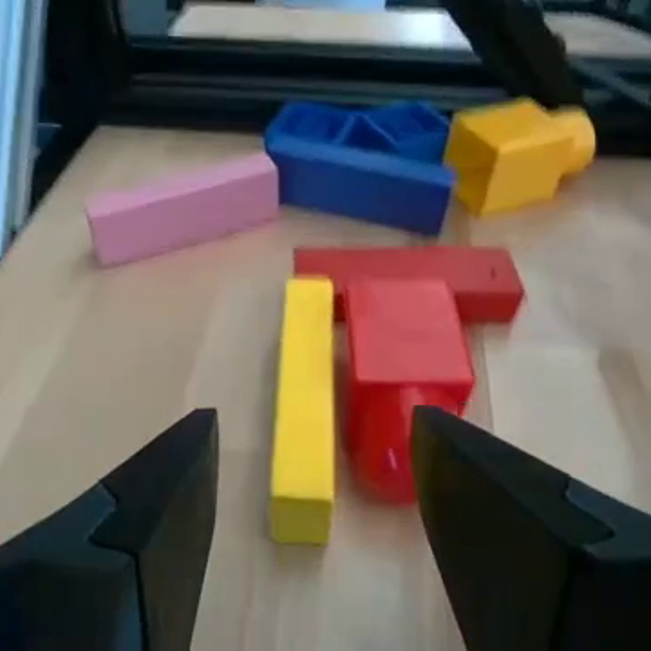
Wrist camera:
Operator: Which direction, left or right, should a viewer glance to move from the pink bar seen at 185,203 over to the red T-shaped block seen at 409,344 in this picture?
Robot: Right
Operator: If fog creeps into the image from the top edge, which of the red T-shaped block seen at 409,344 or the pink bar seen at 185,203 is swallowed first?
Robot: The pink bar
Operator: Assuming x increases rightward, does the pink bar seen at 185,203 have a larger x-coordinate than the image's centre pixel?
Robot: No
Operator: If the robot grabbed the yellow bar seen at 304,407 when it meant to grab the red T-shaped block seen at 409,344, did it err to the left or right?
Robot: Left
